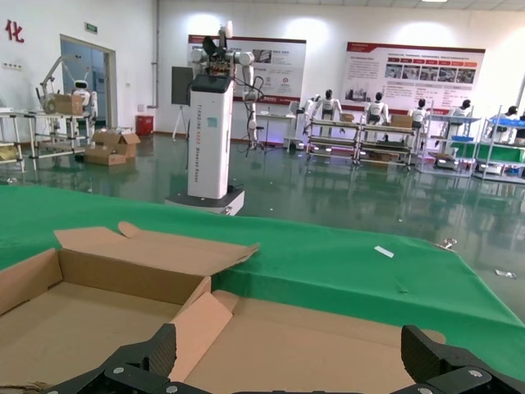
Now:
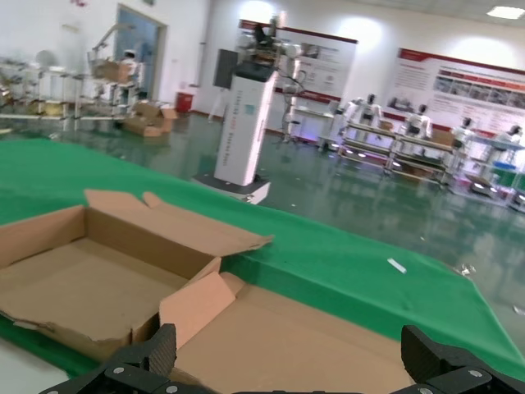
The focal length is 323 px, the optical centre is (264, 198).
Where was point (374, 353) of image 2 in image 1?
[379, 343]
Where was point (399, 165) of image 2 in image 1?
[365, 153]
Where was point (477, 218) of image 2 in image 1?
[446, 192]
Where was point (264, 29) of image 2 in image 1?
[214, 41]
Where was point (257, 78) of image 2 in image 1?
[214, 90]
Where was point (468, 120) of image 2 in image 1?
[423, 101]
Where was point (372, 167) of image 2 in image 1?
[341, 160]
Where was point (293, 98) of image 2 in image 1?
[253, 105]
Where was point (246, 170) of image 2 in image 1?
[219, 182]
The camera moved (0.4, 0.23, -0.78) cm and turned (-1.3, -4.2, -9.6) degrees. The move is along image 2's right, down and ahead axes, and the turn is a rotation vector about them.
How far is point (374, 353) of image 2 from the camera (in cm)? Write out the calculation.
In image 1: (379, 343)
Lens distortion: small
Corrected for the turn = (379, 343) rotated by (1.3, 4.2, 9.6) degrees = (379, 357)
Parallax in x = 379 - 374 = 5 px, too small to triangulate
Estimated depth ≈ 41.2 cm
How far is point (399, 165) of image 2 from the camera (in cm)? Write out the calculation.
In image 1: (365, 153)
Lens distortion: small
Corrected for the turn = (365, 153) rotated by (1.3, 4.2, 9.6) degrees = (399, 164)
Parallax in y = 164 - 165 = -1 px, too small to triangulate
Estimated depth ≈ 576.5 cm
